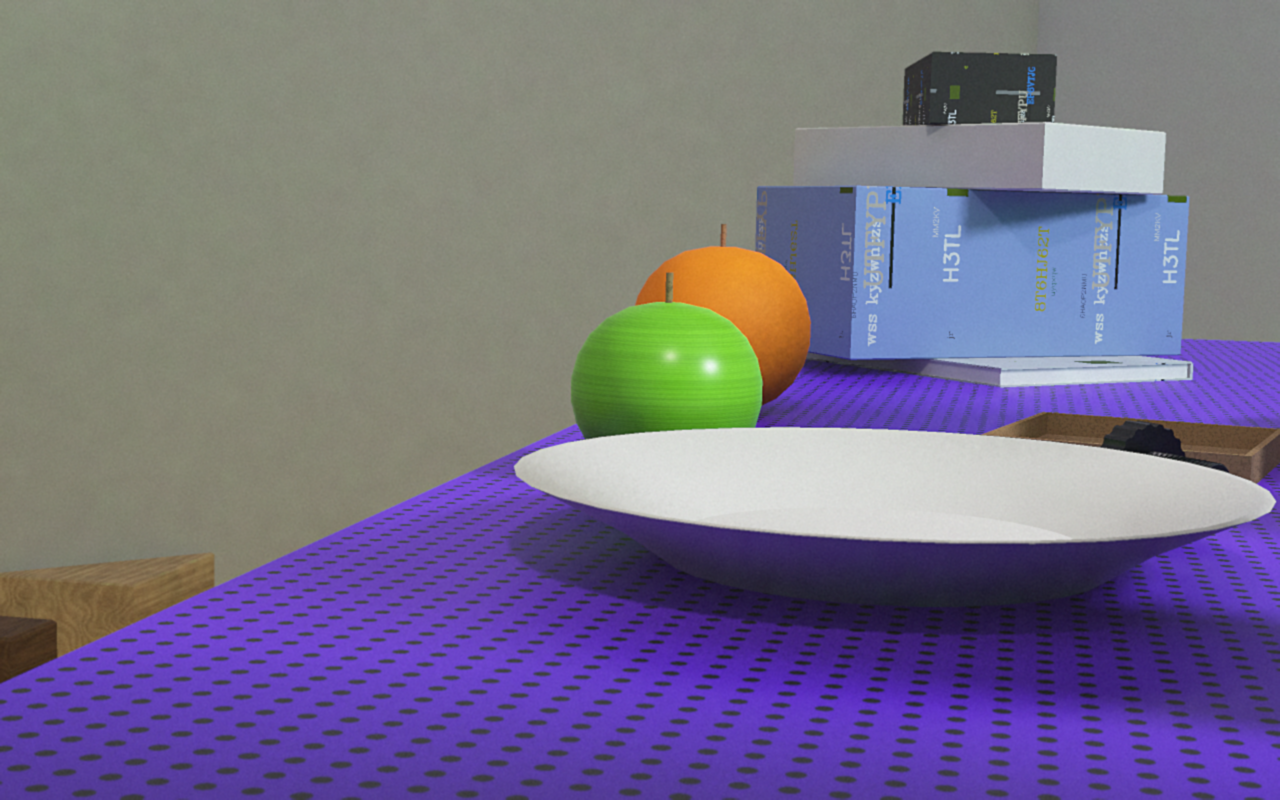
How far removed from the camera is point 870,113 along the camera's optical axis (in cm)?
458.5

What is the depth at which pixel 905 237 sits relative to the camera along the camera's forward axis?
0.986 m

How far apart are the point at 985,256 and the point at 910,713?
712 mm

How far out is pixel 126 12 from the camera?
3.458 meters

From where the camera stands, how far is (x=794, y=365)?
0.782 meters

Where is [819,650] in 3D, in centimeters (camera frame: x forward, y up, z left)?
(37.1, -5.2, -3.7)

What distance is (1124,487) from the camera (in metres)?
0.505

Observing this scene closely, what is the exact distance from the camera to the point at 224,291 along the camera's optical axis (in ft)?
11.910

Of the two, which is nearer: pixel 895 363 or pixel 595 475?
pixel 595 475

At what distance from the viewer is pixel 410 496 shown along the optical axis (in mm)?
3926

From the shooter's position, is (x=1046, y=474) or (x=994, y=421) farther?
(x=994, y=421)

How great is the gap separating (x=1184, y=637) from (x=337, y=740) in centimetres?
19.3

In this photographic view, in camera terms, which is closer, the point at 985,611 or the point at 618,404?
the point at 985,611

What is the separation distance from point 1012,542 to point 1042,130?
2.055ft

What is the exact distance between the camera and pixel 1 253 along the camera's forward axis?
11.050ft

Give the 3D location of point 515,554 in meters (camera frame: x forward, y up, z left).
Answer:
(0.465, -0.040, 0.033)

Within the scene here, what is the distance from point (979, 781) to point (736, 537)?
0.113 metres

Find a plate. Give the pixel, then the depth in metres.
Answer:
(892, 504), 0.529 metres
